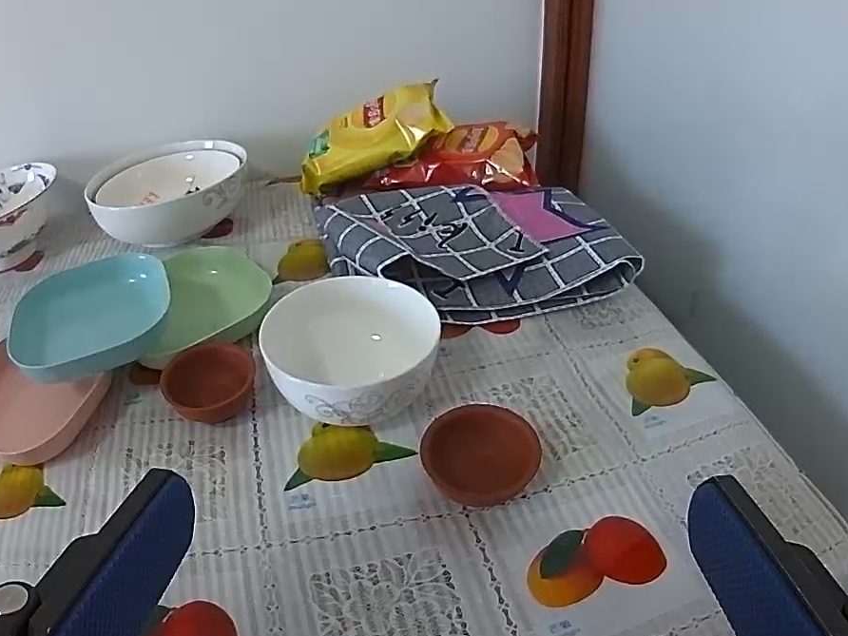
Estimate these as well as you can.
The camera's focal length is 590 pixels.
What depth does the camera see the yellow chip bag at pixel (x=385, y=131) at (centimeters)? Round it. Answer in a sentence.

Looking through the camera, the yellow chip bag at pixel (x=385, y=131) is about 63 cm away.

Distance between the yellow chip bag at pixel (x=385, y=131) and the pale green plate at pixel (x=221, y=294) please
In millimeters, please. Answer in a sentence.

Measured point to point, the yellow chip bag at pixel (x=385, y=131) and the pale green plate at pixel (x=221, y=294) are 256 mm apart.

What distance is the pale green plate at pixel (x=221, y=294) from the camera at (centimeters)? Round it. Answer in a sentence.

From the lens, the pale green plate at pixel (x=221, y=294) is about 52 cm away.

